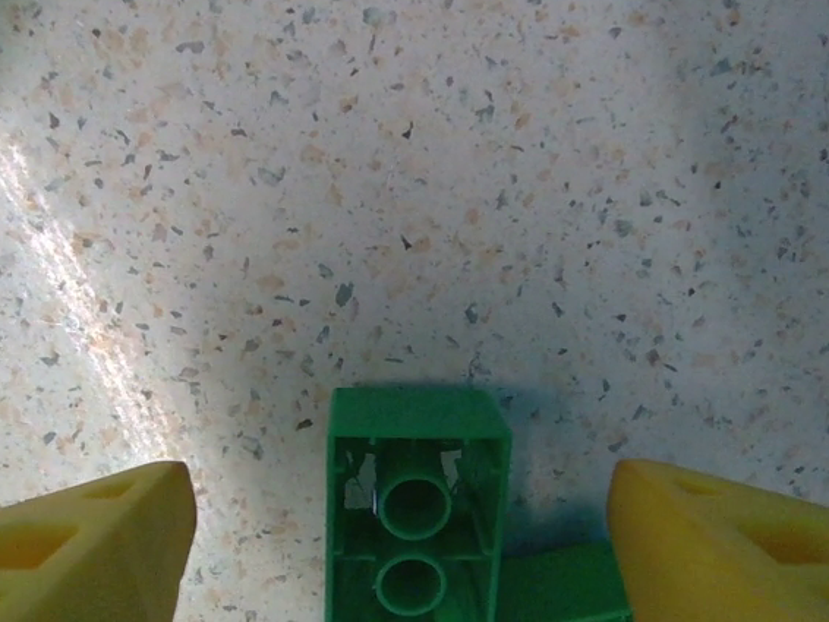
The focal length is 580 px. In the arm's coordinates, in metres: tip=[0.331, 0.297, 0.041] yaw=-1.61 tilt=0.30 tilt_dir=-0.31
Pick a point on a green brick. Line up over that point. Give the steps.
Green brick: at (419, 432)
Spot straight below the gripper: (396, 465)
Error right in the picture ≈ 0.004 m
Error up in the picture ≈ 0.007 m
Picture right, in the arm's axes = (cos(yaw), sin(yaw)) = (cos(-1.61), sin(-1.61)) = (-0.039, -0.999)
Picture up, in the arm's axes = (-sin(yaw), cos(yaw)) = (0.999, -0.039)
Move = error right × picture right + error up × picture up = 0.004 × (-0.039, -0.999) + 0.007 × (0.999, -0.039) = (0.007, -0.004) m
Goal = tip + move = (0.331, 0.297) + (0.007, -0.004) = (0.338, 0.293) m
Length of the move = √(0.007² + (-0.004)²) = 0.008 m
Already lined up (within 0.02 m)? 0.008 < 0.02, so yes
